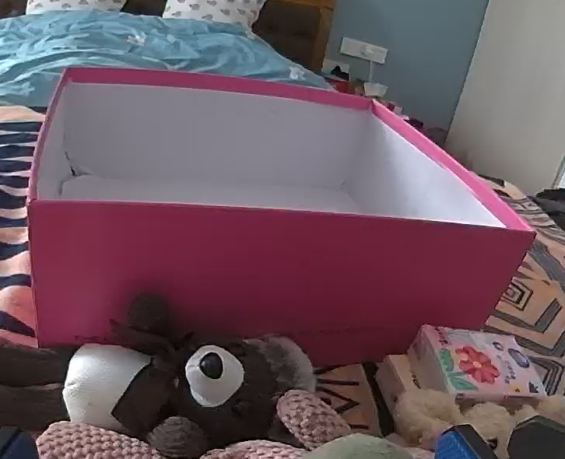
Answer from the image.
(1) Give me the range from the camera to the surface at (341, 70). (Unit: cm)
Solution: 228.3 centimetres
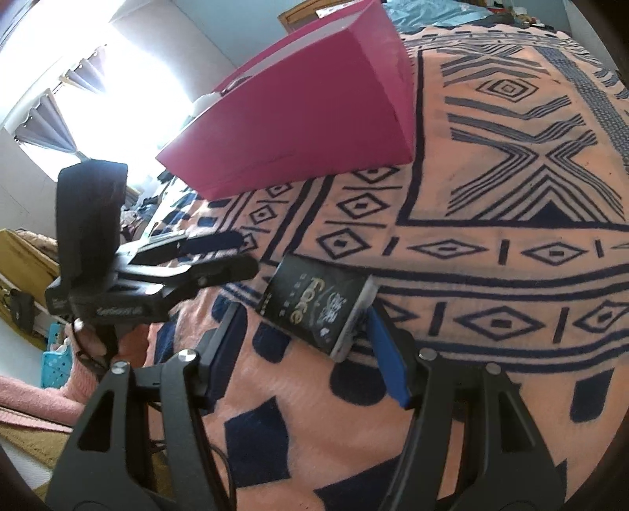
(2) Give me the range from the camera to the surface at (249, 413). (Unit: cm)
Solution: 12.4 centimetres
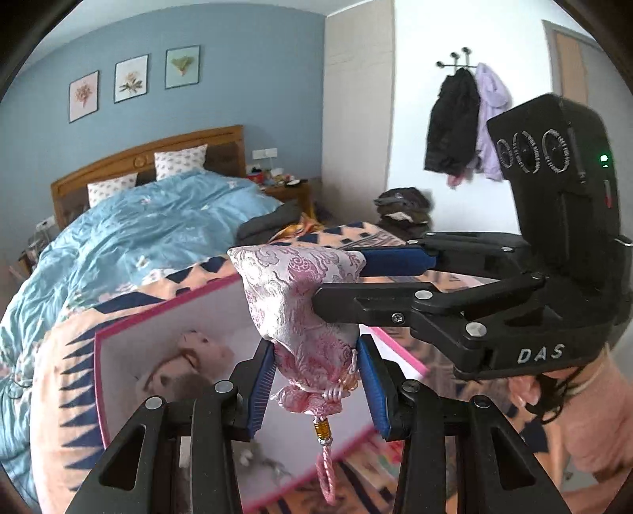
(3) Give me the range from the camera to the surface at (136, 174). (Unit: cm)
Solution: 130.9 centimetres
